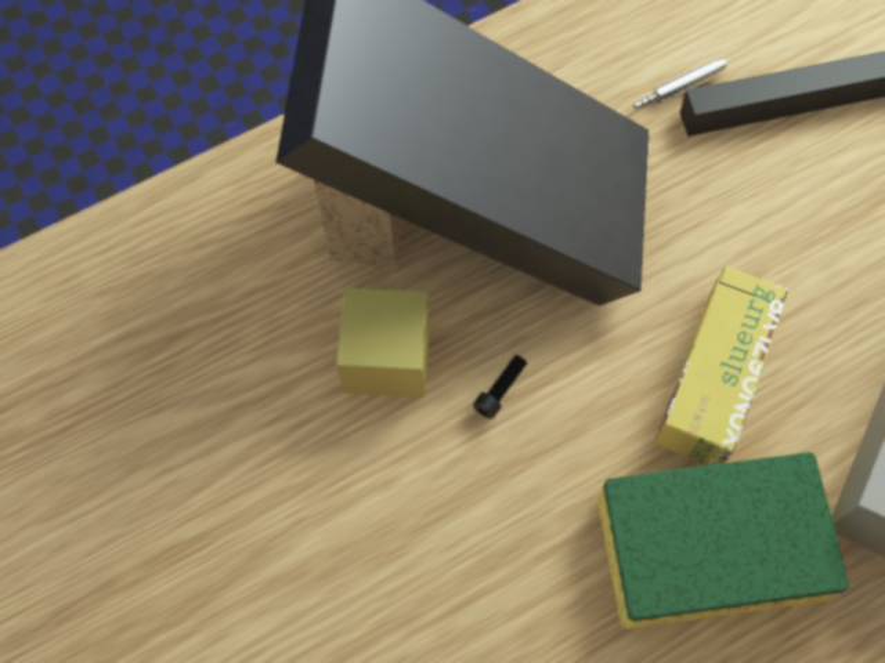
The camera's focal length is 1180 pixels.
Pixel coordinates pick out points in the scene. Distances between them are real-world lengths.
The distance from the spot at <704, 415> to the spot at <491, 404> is 10 cm.
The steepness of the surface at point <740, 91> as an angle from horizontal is 0°.
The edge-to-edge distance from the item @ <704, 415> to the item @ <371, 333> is 11 cm.
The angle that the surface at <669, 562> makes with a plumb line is 90°.
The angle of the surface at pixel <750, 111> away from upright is 0°.
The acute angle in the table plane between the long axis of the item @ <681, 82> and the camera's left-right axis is 28°.
